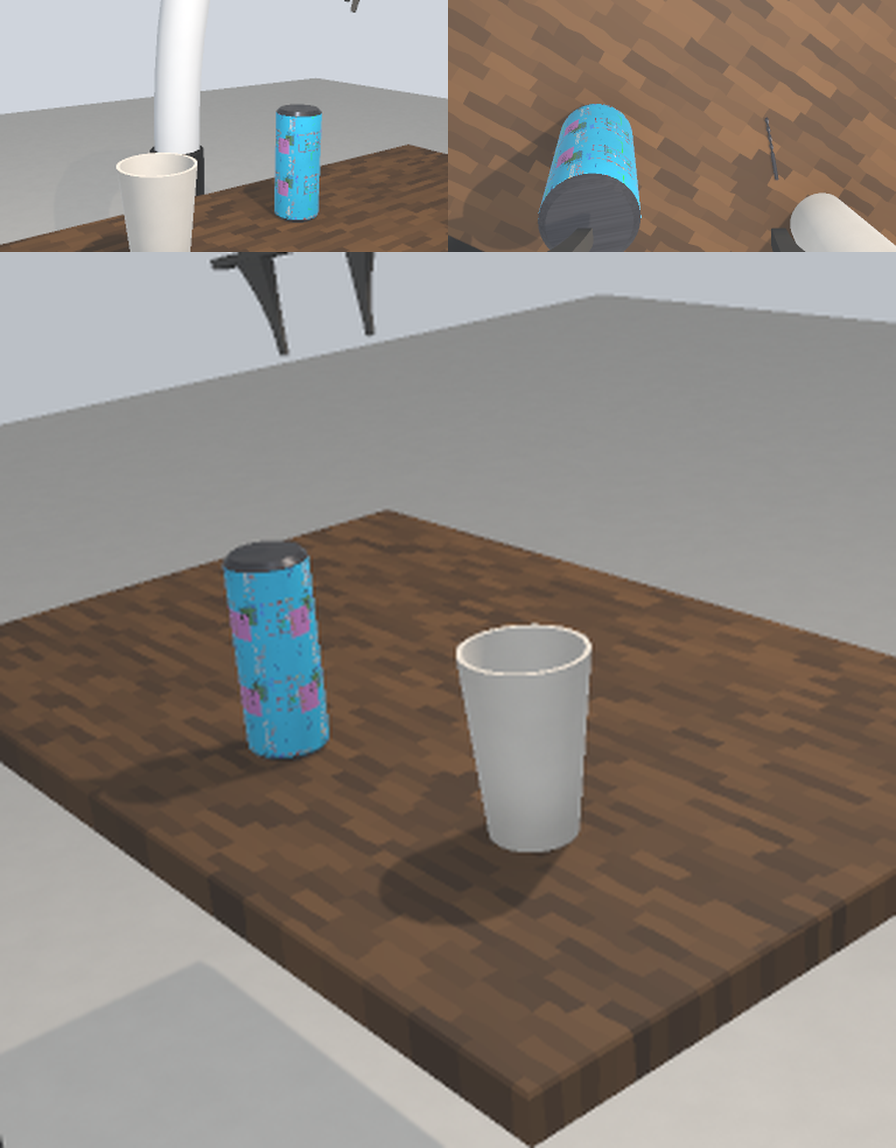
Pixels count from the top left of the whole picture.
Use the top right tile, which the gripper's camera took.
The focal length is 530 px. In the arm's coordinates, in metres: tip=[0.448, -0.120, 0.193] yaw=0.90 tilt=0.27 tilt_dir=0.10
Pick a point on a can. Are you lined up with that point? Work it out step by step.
Can: at (593, 183)
Spot straight below the gripper: (640, 60)
Offset right in the picture ≈ -0.032 m
Offset up in the picture ≈ -0.034 m
Picture right, in the arm's axes = (cos(yaw), sin(yaw)) = (cos(0.90), sin(0.90)) = (0.622, 0.783)
Picture up, in the arm's axes = (-sin(yaw), cos(yaw)) = (-0.783, 0.622)
Move = offset right × picture right + offset up × picture up = -0.032 × (0.622, 0.783) + (-0.034) × (-0.783, 0.622) = (0.007, -0.046) m
Target = tip + move = (0.448, -0.120) + (0.007, -0.046) = (0.455, -0.166) m
Length of the move = √(0.007² + (-0.046)²) = 0.047 m
Lined up (within 0.02 m)? 0.047 ≥ 0.02, so no
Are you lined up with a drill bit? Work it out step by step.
Drill bit: at (771, 148)
Spot straight below the gripper: (640, 60)
Offset right in the picture ≈ 0.104 m
Offset up in the picture ≈ -0.077 m
Picture right, in the arm's axes = (cos(yaw), sin(yaw)) = (cos(0.90), sin(0.90)) = (0.622, 0.783)
Picture up, in the arm's axes = (-sin(yaw), cos(yaw)) = (-0.783, 0.622)
Move = offset right × picture right + offset up × picture up = 0.104 × (0.622, 0.783) + (-0.077) × (-0.783, 0.622) = (0.125, 0.034) m
Target = tip + move = (0.448, -0.120) + (0.125, 0.034) = (0.573, -0.086) m
Length of the move = √(0.125² + 0.034²) = 0.130 m
Lined up (within 0.02 m)? 0.130 ≥ 0.02, so no
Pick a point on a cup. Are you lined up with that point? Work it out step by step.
Cup: at (856, 246)
Spot straight below the gripper: (640, 60)
Offset right in the picture ≈ 0.138 m
Offset up in the picture ≈ -0.114 m
Picture right, in the arm's axes = (cos(yaw), sin(yaw)) = (cos(0.90), sin(0.90)) = (0.622, 0.783)
Picture up, in the arm's axes = (-sin(yaw), cos(yaw)) = (-0.783, 0.622)
Move = offset right × picture right + offset up × picture up = 0.138 × (0.622, 0.783) + (-0.114) × (-0.783, 0.622) = (0.175, 0.037) m
Target = tip + move = (0.448, -0.120) + (0.175, 0.037) = (0.623, -0.083) m
Length of the move = √(0.175² + 0.037²) = 0.179 m
Lined up (within 0.02 m)? 0.179 ≥ 0.02, so no
